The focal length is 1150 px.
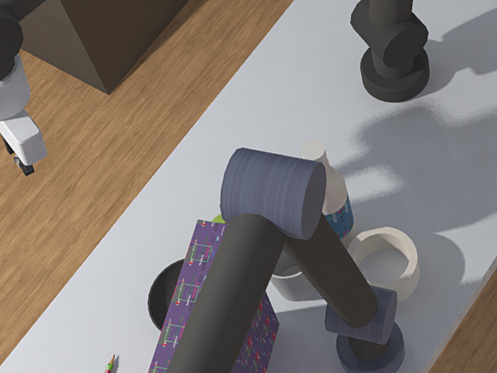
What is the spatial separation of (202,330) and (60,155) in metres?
1.681

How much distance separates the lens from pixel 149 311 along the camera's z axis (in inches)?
63.44

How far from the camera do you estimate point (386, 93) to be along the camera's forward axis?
1720 millimetres

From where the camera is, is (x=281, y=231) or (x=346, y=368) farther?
(x=346, y=368)

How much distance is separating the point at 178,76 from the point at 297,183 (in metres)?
1.719

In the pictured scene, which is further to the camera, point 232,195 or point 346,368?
point 346,368

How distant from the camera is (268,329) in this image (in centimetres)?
154.0

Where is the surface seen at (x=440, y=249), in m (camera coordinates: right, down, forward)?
(0.267, 0.087, 1.604)

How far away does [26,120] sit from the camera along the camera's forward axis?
1.335 meters

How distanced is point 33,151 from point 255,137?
1.621 ft

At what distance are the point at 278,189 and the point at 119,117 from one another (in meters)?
1.696

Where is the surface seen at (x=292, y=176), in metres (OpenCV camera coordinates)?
(0.037, -0.009, 0.967)

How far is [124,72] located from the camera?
2.669m

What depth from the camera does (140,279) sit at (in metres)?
1.671

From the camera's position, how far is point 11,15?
1.233 metres

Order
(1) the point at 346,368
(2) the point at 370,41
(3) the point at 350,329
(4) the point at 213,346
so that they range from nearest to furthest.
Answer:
(4) the point at 213,346 < (3) the point at 350,329 < (1) the point at 346,368 < (2) the point at 370,41

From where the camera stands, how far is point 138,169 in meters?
2.542

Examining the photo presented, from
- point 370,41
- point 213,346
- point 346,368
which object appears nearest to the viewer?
point 213,346

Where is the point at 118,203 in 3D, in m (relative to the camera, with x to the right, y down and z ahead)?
(-0.283, 0.038, 2.506)

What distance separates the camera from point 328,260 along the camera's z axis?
3.730ft

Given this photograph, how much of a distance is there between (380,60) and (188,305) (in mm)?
538

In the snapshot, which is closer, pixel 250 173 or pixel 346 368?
pixel 250 173

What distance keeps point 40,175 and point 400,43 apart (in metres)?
1.185
